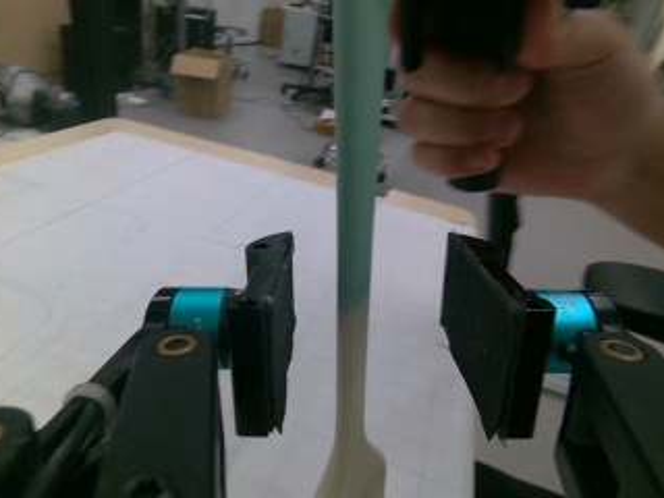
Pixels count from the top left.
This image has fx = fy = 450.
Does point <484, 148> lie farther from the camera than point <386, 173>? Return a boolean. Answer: false
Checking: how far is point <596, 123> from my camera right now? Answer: 7.7 in
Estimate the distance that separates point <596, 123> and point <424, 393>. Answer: 7.3 in
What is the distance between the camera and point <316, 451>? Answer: 9.6 in
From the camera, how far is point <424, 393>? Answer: 11.6 in
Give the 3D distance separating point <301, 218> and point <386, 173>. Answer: 85.6 in
